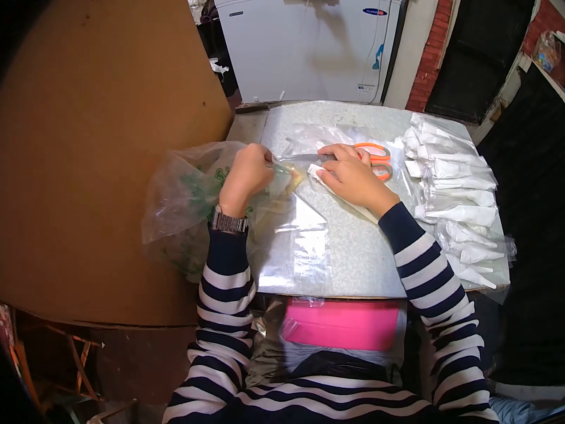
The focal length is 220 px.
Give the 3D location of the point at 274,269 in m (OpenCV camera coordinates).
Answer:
(-0.014, 0.090, 0.331)

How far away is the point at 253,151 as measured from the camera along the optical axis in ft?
0.973

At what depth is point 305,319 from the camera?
0.404 meters

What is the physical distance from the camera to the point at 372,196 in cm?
28.5

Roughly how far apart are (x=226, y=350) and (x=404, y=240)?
0.282 meters

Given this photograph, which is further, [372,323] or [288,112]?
[288,112]

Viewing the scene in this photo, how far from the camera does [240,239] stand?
0.285 meters

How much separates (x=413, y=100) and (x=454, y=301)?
1.006 metres

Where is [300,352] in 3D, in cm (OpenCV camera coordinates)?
(3.1, 29.6, 38.7)

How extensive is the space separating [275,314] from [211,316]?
0.209 m

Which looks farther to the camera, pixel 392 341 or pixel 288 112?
pixel 288 112

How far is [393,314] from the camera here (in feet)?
1.253

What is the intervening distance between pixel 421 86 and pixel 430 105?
15.8cm

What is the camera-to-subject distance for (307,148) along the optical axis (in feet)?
1.310

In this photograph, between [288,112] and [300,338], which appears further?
[288,112]

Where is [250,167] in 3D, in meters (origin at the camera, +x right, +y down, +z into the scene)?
(-0.042, -0.059, 0.280)

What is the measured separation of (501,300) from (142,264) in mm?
608

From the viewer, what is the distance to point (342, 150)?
34.4 centimetres

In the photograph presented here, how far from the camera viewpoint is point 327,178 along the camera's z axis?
340mm

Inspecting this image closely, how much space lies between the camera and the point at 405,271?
26.4cm

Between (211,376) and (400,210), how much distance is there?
32.5 cm
